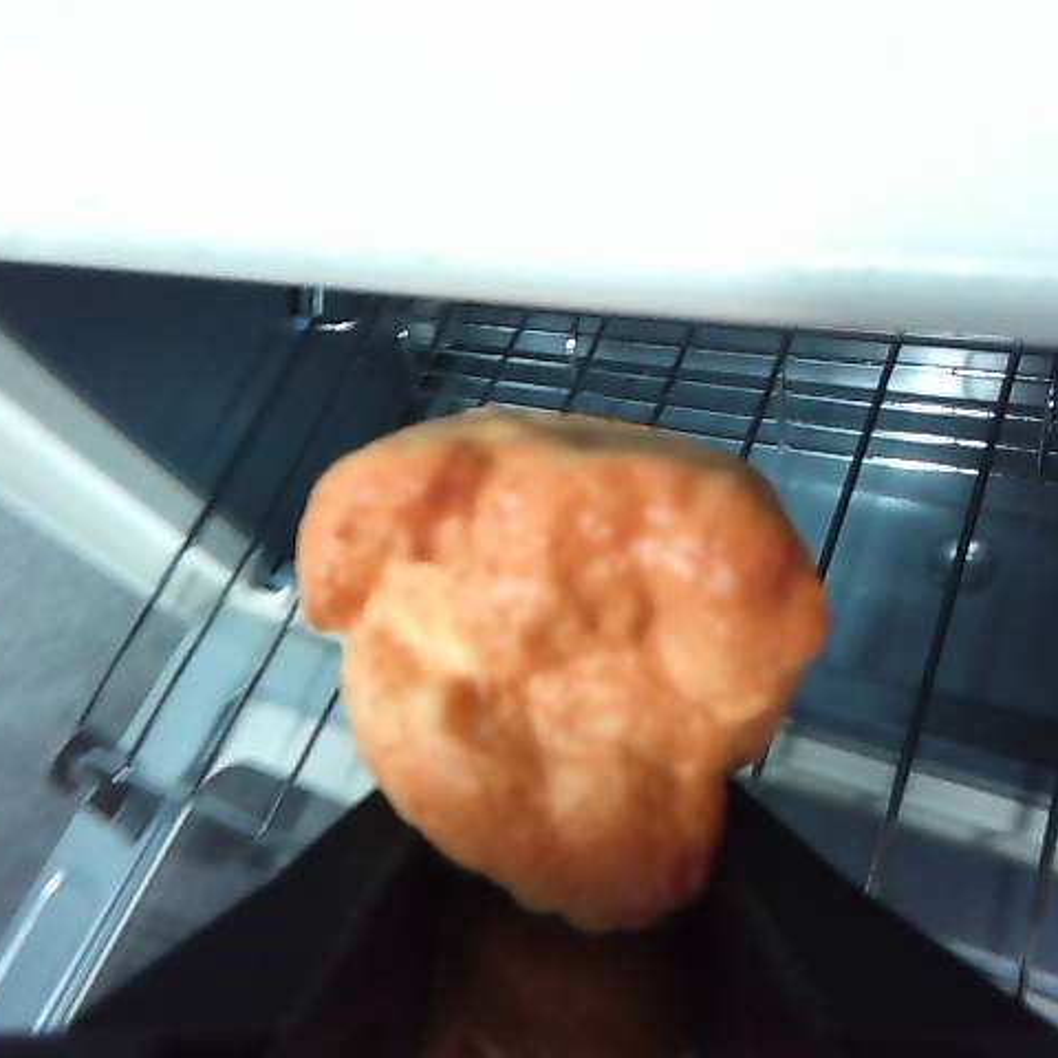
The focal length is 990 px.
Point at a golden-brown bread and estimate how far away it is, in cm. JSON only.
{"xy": [574, 600], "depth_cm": 8.3}
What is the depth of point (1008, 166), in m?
0.064
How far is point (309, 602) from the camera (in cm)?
9.0
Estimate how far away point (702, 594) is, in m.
0.082
